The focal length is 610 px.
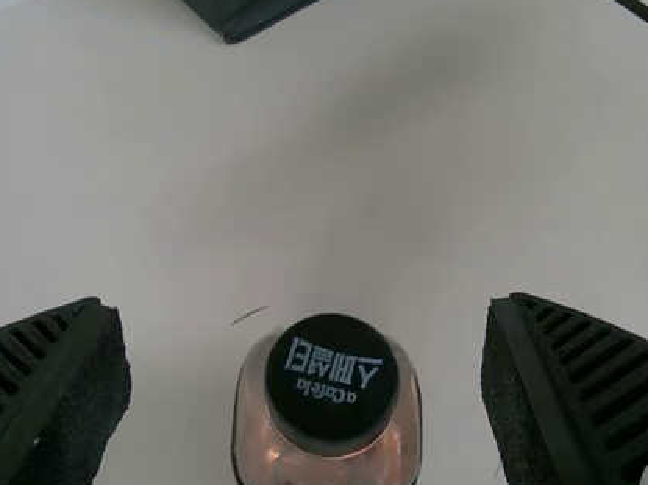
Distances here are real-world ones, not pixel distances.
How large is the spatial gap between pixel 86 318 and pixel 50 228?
0.297 m

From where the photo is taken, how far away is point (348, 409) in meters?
0.167

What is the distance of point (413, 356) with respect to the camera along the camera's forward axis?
1.138 feet

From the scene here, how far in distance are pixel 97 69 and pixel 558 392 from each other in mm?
433

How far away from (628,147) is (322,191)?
0.221 metres

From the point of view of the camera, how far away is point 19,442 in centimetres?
8.2

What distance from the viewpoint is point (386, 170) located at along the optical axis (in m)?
0.409

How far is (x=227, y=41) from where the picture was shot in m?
0.459

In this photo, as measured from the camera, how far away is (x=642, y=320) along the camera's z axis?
361 millimetres

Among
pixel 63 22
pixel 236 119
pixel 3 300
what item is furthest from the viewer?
pixel 63 22

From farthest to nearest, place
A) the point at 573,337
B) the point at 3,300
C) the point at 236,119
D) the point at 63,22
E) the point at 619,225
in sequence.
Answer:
the point at 63,22 > the point at 236,119 > the point at 619,225 > the point at 3,300 > the point at 573,337

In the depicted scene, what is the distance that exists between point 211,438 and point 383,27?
0.328 m

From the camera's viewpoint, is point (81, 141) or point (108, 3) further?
point (108, 3)

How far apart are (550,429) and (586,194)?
1.173ft

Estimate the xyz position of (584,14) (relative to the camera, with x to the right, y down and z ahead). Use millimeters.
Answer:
(211, -184, 487)

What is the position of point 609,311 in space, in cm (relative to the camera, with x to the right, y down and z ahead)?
(17.4, 4.2, 36.3)

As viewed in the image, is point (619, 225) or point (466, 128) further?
point (466, 128)

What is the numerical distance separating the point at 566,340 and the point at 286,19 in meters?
0.424

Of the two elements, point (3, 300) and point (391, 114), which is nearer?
point (3, 300)

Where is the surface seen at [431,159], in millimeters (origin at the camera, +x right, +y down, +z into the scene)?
(73, -56, 414)

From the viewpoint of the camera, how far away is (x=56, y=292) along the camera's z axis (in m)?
0.362

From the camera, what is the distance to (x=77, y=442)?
9.8cm

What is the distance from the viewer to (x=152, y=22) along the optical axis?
46.9 centimetres
